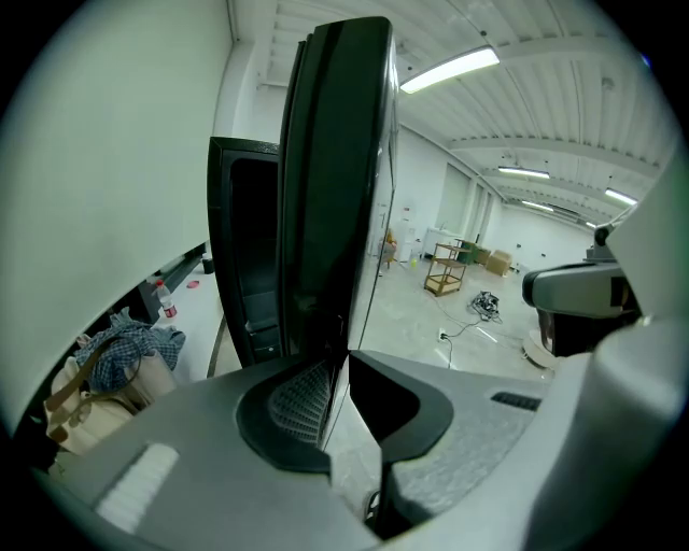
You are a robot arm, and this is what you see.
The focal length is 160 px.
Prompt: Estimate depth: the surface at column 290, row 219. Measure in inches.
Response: about 3.5 inches

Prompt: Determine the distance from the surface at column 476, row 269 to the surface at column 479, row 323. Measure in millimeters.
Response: about 3137 millimeters

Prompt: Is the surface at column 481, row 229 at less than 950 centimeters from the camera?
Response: yes

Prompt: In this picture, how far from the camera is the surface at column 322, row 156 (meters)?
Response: about 0.075 meters

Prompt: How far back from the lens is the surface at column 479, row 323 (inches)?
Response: about 62.4 inches

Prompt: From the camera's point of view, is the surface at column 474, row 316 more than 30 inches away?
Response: yes

